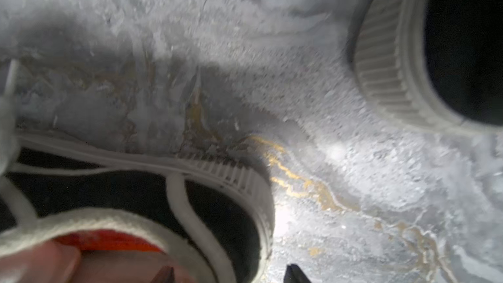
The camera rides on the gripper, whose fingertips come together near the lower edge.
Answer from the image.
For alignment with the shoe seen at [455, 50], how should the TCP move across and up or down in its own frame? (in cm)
7.6 centimetres right and 8.4 centimetres up
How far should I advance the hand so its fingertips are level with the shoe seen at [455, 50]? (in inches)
about 0.8 inches
